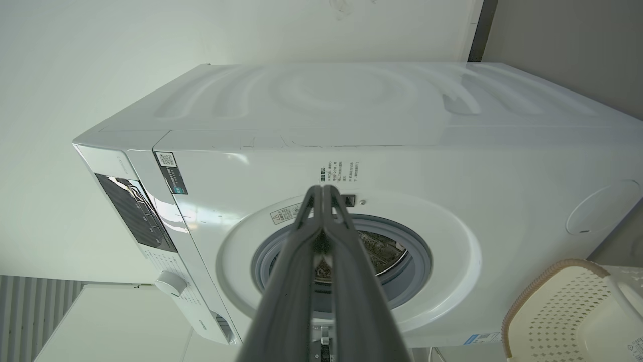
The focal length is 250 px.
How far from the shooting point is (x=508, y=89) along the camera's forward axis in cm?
51.3

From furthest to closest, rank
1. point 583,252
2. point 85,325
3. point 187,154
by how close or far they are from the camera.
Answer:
point 85,325, point 583,252, point 187,154

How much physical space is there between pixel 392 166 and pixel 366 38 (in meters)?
0.65

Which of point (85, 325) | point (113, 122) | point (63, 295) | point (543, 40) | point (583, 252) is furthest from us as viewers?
point (63, 295)

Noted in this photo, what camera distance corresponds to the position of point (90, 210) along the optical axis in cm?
115.3

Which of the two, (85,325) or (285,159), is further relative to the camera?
(85,325)

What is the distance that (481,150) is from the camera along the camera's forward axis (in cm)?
30.6

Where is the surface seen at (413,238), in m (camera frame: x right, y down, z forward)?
(0.160, 0.106, 0.429)

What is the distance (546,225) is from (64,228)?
188.8 cm

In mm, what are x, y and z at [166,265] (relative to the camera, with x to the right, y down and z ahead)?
(-298, 168, 468)

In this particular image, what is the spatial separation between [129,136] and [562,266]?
0.67 meters

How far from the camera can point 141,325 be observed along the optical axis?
4.141ft

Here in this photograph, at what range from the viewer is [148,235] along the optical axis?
0.42 metres

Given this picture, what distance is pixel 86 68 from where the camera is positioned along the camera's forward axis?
811 millimetres

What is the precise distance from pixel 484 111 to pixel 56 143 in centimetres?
144.9

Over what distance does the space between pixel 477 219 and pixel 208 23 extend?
2.927 feet

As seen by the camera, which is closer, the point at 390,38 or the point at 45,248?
the point at 390,38

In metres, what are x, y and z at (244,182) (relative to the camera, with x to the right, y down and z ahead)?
(-0.102, 0.007, 0.330)

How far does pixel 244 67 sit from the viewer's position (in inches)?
26.94

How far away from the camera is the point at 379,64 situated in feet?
2.36

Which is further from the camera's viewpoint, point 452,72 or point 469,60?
point 469,60

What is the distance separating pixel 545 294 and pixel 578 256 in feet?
0.32

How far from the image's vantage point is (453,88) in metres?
0.52
